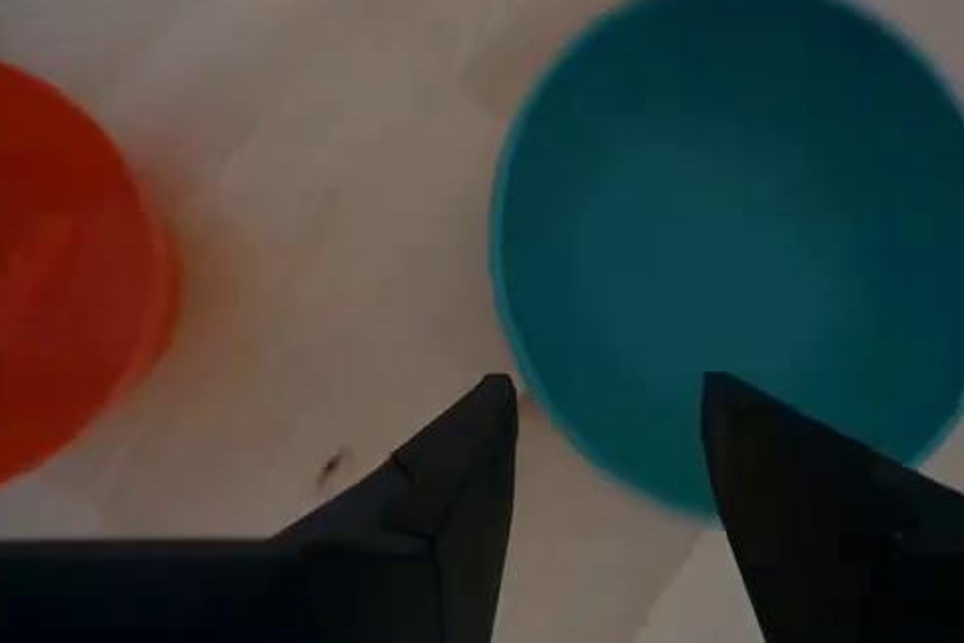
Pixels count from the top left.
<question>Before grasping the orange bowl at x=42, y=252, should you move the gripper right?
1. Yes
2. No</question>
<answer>2</answer>
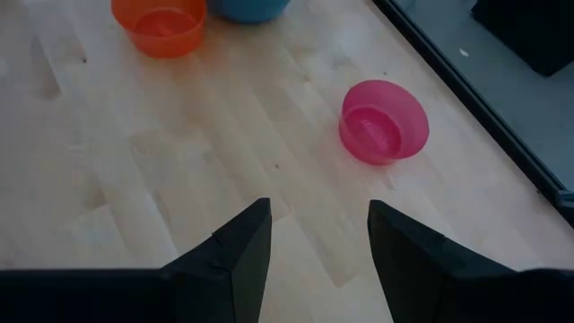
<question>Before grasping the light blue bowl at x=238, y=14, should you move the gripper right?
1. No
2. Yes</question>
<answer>1</answer>
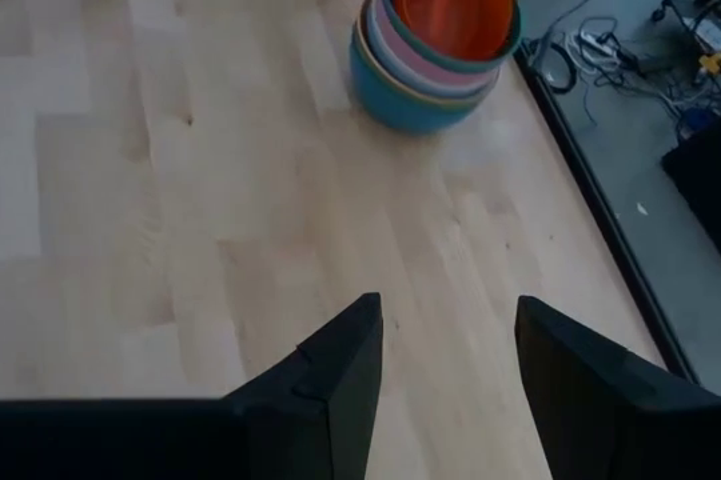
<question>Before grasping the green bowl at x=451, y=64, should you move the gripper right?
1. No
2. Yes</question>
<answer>2</answer>
